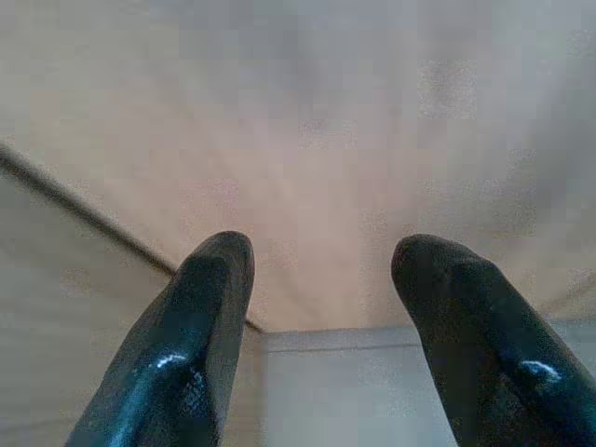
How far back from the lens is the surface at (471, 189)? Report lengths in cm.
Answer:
25.4 cm
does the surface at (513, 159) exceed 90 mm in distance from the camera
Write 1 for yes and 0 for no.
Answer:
1
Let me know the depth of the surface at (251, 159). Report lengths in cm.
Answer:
22.3 cm
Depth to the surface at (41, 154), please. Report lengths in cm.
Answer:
22.1 cm
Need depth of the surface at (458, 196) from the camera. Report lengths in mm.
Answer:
263 mm
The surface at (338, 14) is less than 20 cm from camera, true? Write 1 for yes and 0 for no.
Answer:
1
